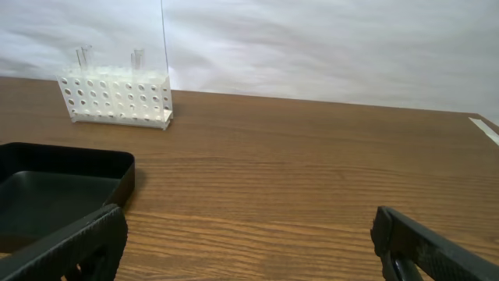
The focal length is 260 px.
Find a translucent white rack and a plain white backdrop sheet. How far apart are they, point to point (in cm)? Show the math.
Translucent white rack: pixel (113, 94), depth: about 43.9 cm
Plain white backdrop sheet: pixel (401, 53), depth: about 56.5 cm
Gap in the image plane: about 58.5 cm
Depth gap = 56.5 - 43.9 = 12.6 cm
Distance = sqrt(gap in the image plane^2 + depth gap^2) = sqrt(58.5^2 + 12.6^2) = 59.8 cm
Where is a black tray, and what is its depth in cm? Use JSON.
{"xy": [61, 180], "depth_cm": 34.0}
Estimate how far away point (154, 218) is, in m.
0.30
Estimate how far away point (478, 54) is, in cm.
55.9
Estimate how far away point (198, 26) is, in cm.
55.5
